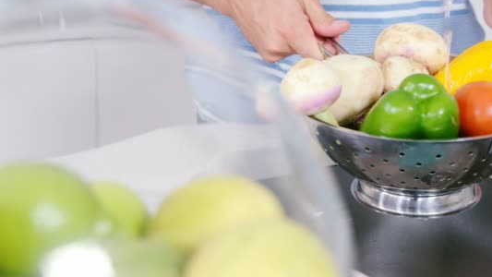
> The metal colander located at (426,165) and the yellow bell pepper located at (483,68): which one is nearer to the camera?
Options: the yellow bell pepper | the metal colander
the metal colander
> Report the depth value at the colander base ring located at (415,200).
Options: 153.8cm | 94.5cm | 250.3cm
94.5cm
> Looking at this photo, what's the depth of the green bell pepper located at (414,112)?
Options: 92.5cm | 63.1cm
92.5cm
